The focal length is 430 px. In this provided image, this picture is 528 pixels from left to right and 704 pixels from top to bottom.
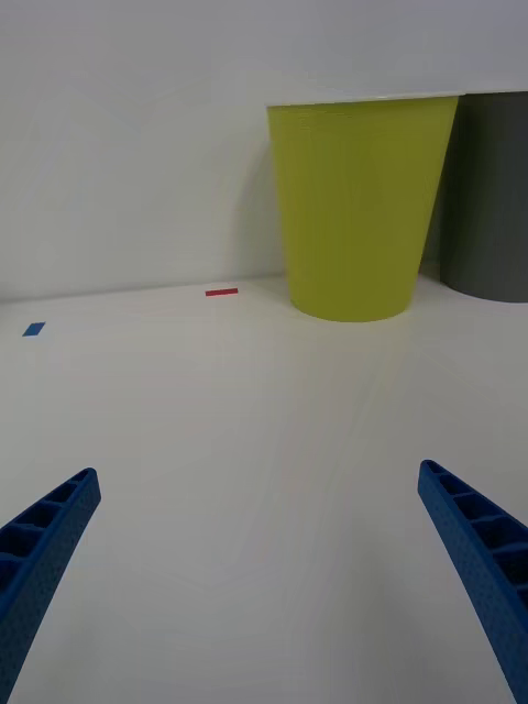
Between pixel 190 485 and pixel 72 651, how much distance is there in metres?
0.11

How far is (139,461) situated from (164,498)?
0.05 m

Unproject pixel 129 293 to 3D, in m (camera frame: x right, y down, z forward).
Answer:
(-0.197, -0.090, 0.639)

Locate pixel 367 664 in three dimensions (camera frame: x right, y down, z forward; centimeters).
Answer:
(4.7, 13.7, 18.9)

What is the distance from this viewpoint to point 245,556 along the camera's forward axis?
0.799ft

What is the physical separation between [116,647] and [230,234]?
518 mm

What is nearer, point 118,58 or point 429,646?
point 429,646

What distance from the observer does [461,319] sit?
0.50 meters

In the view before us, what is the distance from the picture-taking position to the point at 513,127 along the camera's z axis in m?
0.43

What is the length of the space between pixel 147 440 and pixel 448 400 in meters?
0.25

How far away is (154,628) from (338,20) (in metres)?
0.62

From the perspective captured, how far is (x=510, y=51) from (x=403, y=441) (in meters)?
0.54

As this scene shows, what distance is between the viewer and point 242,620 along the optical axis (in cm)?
21.1

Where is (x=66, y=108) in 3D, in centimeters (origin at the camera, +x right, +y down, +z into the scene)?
(-24.0, -30.1, 52.4)

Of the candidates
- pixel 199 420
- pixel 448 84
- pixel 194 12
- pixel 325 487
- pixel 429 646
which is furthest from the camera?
pixel 448 84

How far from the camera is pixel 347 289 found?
488 mm

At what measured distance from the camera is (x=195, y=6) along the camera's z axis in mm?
487

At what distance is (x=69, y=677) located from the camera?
195 mm

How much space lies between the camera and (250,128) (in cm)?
55.2

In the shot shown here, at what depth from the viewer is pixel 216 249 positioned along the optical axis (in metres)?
0.63

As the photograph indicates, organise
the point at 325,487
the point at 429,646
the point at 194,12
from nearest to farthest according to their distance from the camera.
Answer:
1. the point at 429,646
2. the point at 325,487
3. the point at 194,12

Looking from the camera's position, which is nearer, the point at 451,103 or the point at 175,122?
the point at 451,103

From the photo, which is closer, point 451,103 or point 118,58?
point 451,103
